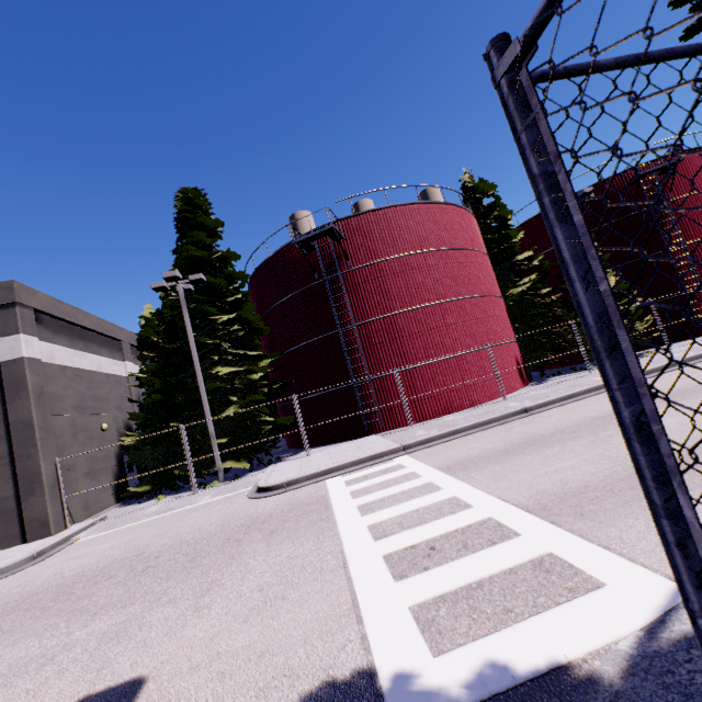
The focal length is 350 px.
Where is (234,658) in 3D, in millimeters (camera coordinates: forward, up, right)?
(3926, -3441, -1307)

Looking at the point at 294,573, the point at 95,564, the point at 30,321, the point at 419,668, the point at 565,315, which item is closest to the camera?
the point at 419,668

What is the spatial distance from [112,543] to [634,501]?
13.6 meters

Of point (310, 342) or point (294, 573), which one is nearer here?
point (294, 573)

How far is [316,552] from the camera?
616 centimetres

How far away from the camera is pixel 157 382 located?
19.1 metres

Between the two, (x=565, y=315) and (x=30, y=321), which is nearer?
(x=30, y=321)

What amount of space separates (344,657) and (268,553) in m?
3.68

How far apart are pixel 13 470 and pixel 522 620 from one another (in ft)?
63.0

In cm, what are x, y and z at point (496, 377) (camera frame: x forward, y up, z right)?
(1828, -140, 757)

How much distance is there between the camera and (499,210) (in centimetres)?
2642

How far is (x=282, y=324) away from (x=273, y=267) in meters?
3.66

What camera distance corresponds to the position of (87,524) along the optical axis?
14.4 m

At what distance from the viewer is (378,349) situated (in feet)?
63.1

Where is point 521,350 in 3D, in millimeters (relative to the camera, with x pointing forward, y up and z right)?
(24906, 39, 12103)

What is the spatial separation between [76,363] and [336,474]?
52.6 ft

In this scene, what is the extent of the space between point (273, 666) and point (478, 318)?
64.3 ft

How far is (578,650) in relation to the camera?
2842mm

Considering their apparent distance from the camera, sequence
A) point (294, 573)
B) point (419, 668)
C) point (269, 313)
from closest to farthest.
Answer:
point (419, 668)
point (294, 573)
point (269, 313)

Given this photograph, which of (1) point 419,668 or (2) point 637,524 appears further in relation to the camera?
(2) point 637,524

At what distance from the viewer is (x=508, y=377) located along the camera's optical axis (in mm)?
20672

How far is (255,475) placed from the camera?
638 inches

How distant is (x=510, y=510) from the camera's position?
5.69m
